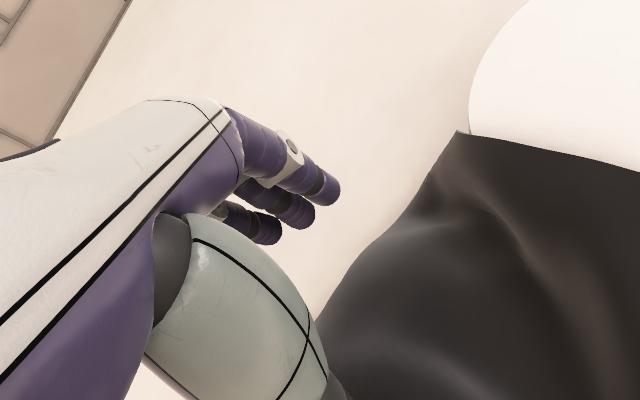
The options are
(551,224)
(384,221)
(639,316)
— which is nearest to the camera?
(639,316)

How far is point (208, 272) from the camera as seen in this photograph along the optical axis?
0.081 m

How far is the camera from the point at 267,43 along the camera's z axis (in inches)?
19.47

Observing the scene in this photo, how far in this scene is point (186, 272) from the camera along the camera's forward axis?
8.1 centimetres

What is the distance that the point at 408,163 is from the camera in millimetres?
307

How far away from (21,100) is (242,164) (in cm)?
106.0

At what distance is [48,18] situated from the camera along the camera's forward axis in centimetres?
100.0

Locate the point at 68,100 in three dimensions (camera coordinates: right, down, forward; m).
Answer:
(-0.546, -0.216, 1.037)

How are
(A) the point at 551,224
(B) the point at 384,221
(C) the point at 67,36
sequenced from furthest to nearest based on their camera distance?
(C) the point at 67,36 > (B) the point at 384,221 > (A) the point at 551,224

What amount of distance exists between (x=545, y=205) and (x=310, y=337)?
0.091 m

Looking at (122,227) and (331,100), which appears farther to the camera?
(331,100)

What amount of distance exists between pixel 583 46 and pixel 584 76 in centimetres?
1.3

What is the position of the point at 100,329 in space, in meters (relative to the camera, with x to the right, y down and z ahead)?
(-0.028, 0.017, 0.062)

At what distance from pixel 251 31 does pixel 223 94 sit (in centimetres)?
8.4

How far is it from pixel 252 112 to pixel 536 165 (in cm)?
33.7

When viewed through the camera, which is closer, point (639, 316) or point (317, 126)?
point (639, 316)

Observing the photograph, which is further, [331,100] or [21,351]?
[331,100]

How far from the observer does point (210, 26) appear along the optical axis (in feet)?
1.994

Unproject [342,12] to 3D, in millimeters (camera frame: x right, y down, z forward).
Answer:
(20, -170, 433)

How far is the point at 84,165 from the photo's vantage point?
0.076 metres

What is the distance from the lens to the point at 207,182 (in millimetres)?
103

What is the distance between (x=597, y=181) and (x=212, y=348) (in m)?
0.116

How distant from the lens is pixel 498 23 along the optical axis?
312 mm
